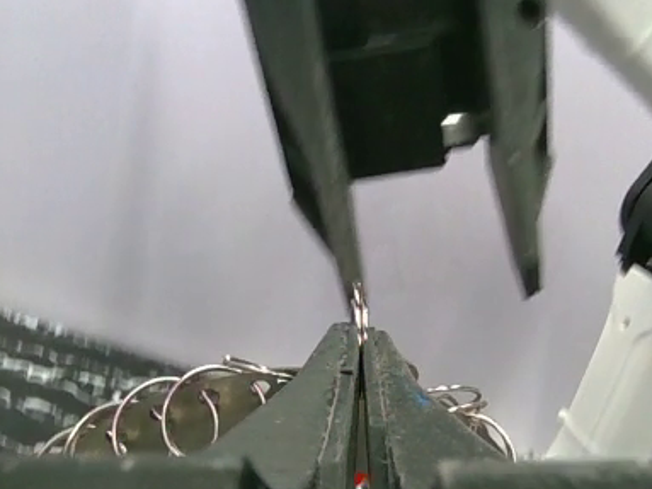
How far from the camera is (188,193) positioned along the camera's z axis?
0.787 metres

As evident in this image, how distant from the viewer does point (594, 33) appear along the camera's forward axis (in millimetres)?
329

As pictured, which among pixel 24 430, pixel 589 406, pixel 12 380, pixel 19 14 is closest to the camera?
pixel 589 406

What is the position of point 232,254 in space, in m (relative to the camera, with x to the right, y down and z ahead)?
(-0.109, 0.012, 0.798)

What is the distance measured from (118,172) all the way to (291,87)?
0.641 metres

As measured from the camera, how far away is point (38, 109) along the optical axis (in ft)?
2.626

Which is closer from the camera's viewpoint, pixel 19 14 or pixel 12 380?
pixel 12 380

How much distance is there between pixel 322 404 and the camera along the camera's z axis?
98mm

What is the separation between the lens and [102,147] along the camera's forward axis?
0.794 m

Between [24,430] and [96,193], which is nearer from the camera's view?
[24,430]

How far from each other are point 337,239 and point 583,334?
639mm

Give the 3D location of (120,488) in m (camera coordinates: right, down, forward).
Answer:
(-0.010, 0.012, 0.034)

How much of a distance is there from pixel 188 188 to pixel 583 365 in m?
0.504

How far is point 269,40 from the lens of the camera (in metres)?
0.203

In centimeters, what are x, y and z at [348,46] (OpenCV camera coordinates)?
(0.8, -6.7, 22.8)

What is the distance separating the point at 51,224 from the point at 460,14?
72.8 cm

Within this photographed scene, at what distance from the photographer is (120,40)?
2.467ft

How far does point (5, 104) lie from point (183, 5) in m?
0.256

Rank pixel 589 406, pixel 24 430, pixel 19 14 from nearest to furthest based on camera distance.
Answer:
pixel 589 406 → pixel 24 430 → pixel 19 14

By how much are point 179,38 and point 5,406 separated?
420 mm

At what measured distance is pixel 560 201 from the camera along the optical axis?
0.710 m

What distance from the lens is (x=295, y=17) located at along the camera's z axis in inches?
7.91

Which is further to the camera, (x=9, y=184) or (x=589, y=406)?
(x=9, y=184)
